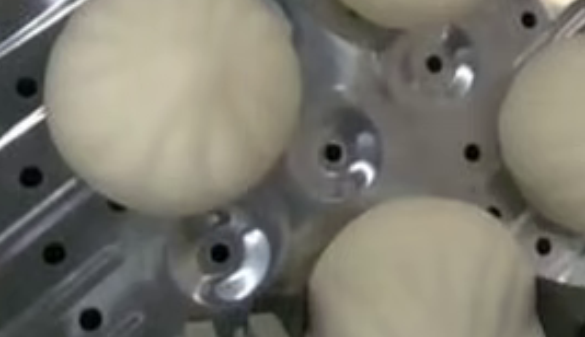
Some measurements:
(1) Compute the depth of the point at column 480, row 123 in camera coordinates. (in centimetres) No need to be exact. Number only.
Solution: 26
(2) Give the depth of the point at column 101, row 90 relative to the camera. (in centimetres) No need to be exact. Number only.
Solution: 20
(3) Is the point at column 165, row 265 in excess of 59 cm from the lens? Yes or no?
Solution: No
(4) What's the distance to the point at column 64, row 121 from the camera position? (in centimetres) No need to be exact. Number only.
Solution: 21
